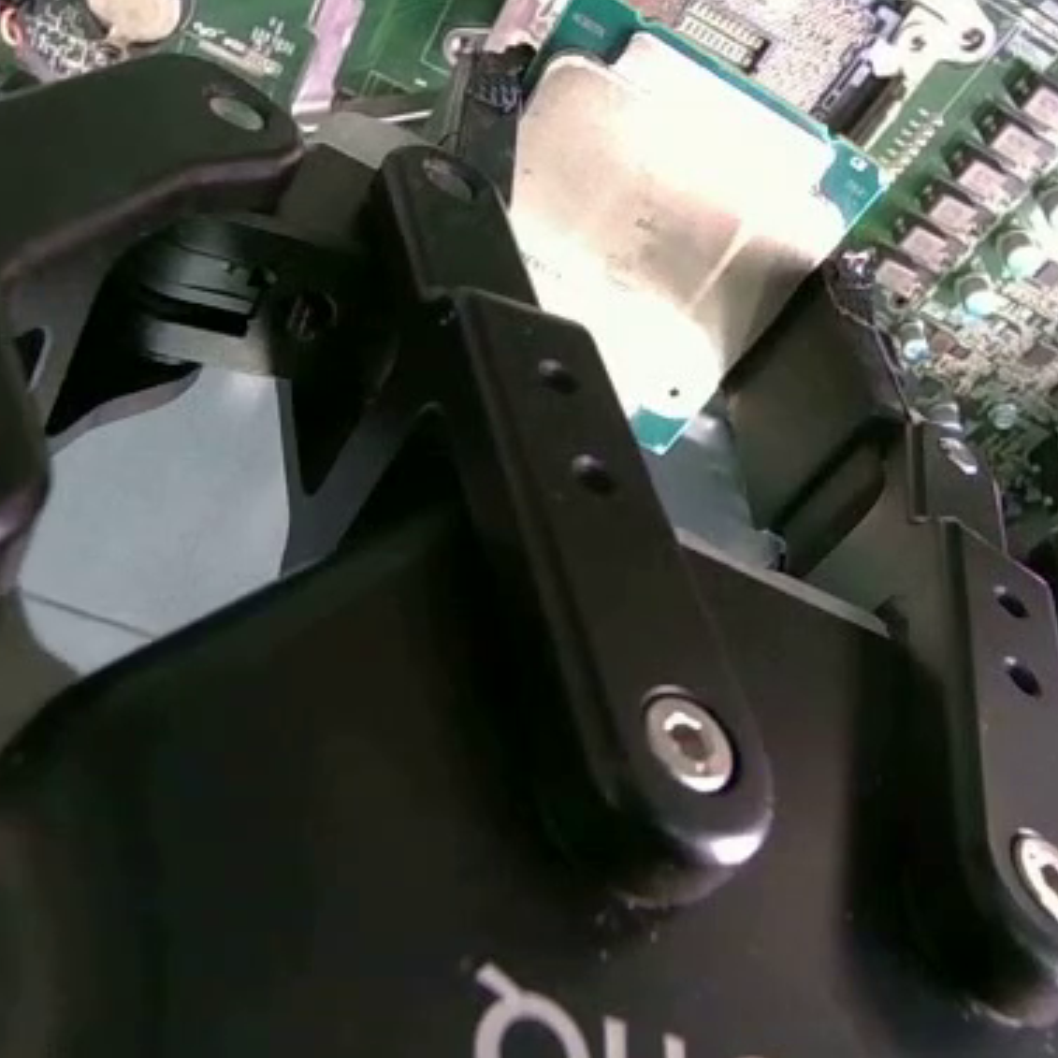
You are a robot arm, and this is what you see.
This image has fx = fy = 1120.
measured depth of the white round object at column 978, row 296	27 centimetres
